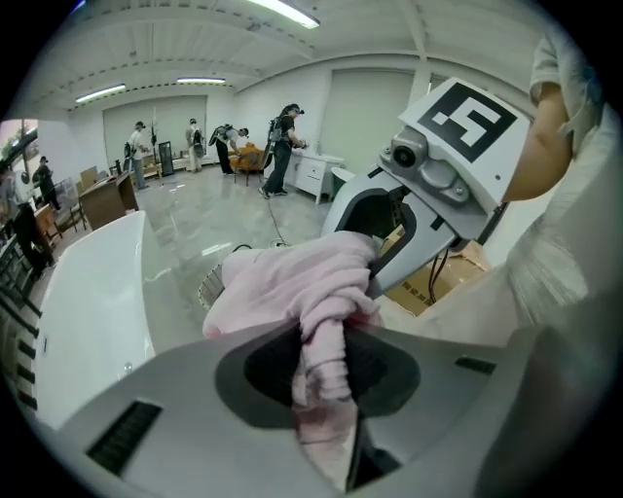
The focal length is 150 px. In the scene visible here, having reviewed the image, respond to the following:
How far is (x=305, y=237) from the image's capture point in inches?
67.86

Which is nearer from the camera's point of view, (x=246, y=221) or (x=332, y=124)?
(x=246, y=221)

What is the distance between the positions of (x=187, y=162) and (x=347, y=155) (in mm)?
4951

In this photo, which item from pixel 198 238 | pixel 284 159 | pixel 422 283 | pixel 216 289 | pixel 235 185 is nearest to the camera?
pixel 216 289

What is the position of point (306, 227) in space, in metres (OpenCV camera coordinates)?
(-0.075, -0.272, 1.908)

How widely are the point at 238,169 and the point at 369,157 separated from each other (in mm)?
3342

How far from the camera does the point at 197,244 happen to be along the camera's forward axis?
4.254 ft

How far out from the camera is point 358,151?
89.20 inches

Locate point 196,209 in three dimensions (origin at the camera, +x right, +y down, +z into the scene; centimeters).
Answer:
(-173.4, -57.4, 182.7)

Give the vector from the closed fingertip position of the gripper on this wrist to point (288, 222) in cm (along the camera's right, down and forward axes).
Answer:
(-31.9, -39.6, 182.1)

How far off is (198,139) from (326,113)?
3.468 metres

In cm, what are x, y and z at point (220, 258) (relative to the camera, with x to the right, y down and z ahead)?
(-84.8, 9.8, 123.1)

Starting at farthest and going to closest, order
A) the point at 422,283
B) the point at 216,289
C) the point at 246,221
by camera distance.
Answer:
the point at 246,221 > the point at 422,283 > the point at 216,289

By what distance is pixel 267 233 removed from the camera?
164.7 cm

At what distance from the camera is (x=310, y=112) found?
7.725 feet

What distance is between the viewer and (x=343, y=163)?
2485mm

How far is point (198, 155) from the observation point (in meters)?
3.252

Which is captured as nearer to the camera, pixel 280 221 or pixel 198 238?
pixel 198 238

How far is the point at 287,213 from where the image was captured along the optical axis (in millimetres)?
2126

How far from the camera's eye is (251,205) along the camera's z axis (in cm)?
216.4

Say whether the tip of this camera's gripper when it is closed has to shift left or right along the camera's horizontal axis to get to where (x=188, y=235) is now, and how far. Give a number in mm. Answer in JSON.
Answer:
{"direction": "left", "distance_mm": 1409}

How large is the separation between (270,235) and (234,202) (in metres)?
1.111

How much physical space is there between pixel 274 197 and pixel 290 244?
1346mm

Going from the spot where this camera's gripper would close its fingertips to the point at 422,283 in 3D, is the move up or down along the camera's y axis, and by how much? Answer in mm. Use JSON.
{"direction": "down", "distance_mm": 208}

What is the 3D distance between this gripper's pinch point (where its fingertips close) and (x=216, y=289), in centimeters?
74.2

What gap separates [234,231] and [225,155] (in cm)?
297.0
